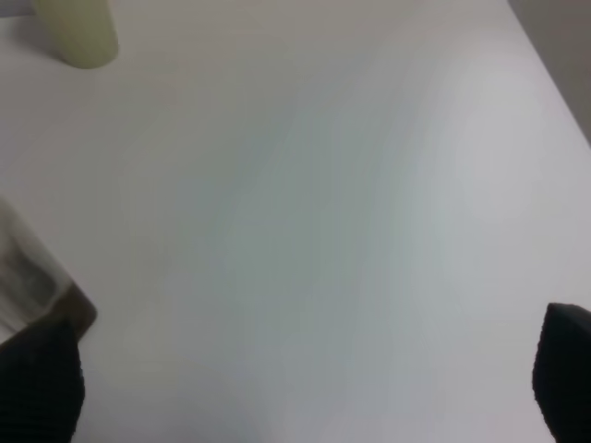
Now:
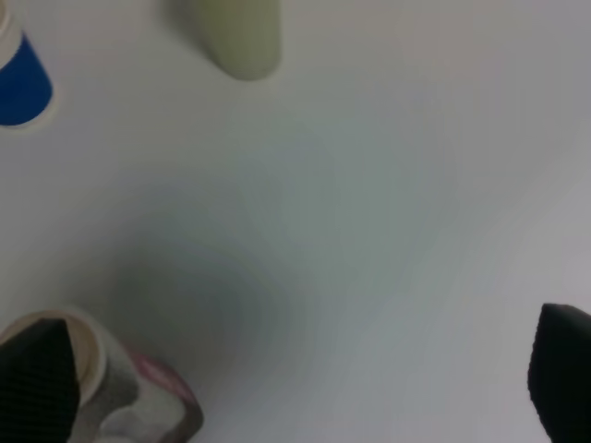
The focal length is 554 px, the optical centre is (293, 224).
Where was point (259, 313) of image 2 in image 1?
[126, 216]
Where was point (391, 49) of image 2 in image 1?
[195, 26]
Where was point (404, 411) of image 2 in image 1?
[257, 245]
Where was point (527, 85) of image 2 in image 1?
[303, 28]
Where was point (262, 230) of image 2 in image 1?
[116, 161]
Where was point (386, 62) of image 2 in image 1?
[194, 34]
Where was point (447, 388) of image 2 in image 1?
[286, 222]
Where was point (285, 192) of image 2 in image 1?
[130, 133]
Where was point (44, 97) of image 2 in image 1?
out of view
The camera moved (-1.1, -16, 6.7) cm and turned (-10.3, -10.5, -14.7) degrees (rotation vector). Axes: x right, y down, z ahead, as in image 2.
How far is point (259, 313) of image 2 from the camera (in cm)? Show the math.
Same point in image 1: (126, 216)
Lens distortion: small
Corrected for the turn = (126, 216) rotated by (10.3, 10.5, 14.7) degrees = (249, 89)
Parallax in y = 89 - 313 = -224 px
Pixels from centre = 89 - 224 = -135 px
Depth = (focal length * move down - pixels from centre * move ahead) / parallax = (554 * (-16) - (-135) * 6.7) / (-224) = (-8864 - (-904.5)) / (-224) = -7959.5 / (-224) = 35.5 cm
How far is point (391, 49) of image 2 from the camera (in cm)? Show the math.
Same point in image 1: (195, 26)
Lens distortion: small
Corrected for the turn = (195, 26) rotated by (10.3, 10.5, 14.7) degrees = (364, -100)
Parallax in y = -100 - 49 = -149 px
Pixels from centre = -100 - 224 = -324 px
Depth = (focal length * move down - pixels from centre * move ahead) / parallax = (554 * (-16) - (-324) * 6.7) / (-149) = (-8864 - (-2170.8)) / (-149) = -6693.2 / (-149) = 44.9 cm
